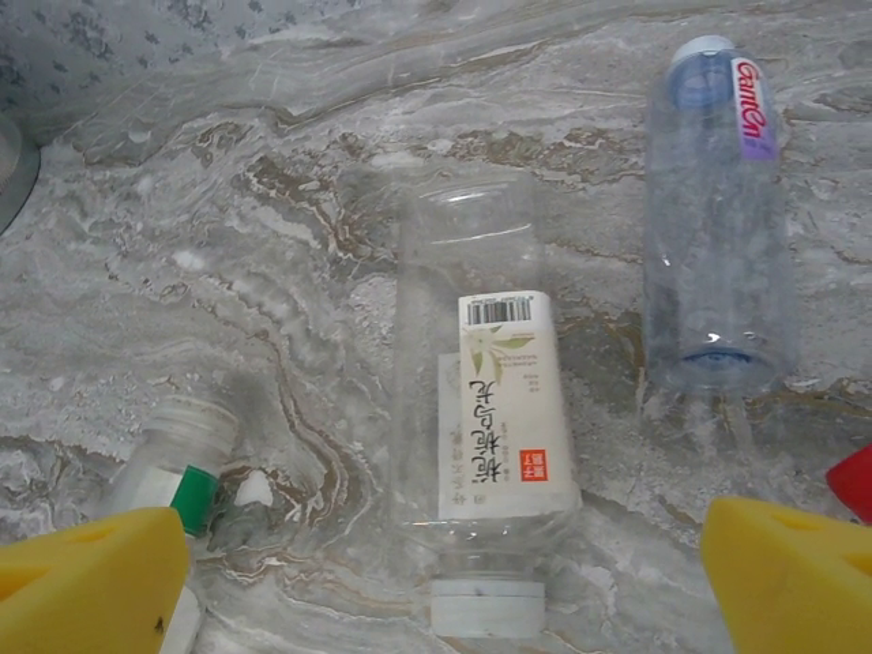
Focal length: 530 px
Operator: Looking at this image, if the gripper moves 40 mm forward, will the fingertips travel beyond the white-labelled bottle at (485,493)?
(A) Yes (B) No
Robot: (B)
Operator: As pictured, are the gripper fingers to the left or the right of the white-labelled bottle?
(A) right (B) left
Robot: (B)
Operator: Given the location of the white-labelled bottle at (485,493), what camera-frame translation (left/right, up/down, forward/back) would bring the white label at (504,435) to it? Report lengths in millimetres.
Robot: left by 7 mm / down by 19 mm / back by 7 mm
